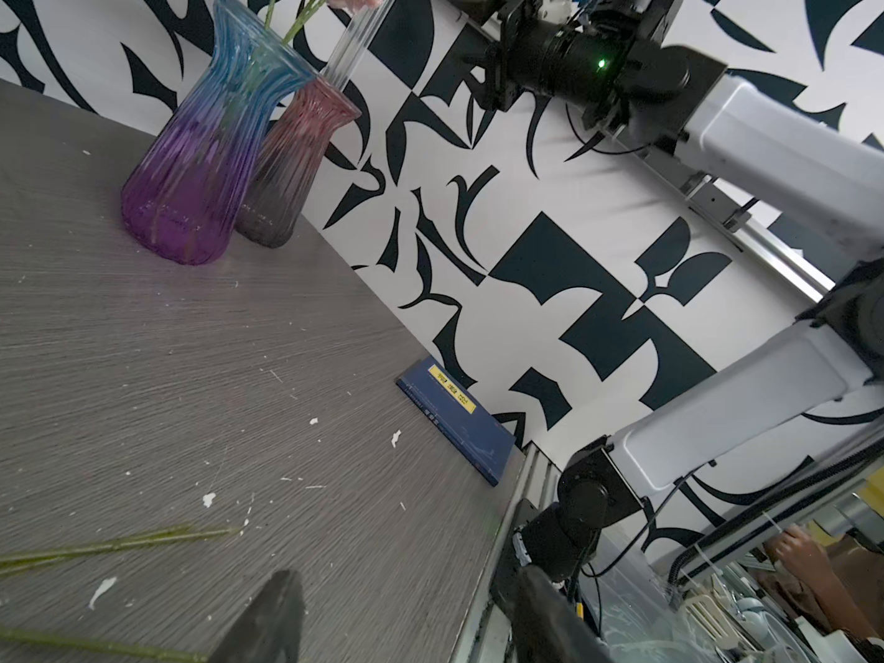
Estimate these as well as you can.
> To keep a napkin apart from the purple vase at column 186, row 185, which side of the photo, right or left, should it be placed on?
right
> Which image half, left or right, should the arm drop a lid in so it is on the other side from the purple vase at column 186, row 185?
right
